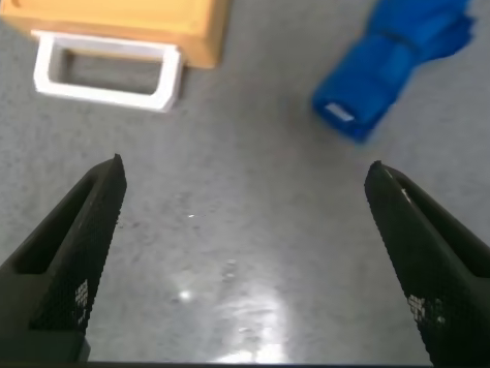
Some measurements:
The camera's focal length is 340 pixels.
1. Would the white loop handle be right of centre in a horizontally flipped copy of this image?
Yes.
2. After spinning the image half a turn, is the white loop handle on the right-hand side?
Yes.
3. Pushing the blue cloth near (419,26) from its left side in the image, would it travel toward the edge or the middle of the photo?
The edge.
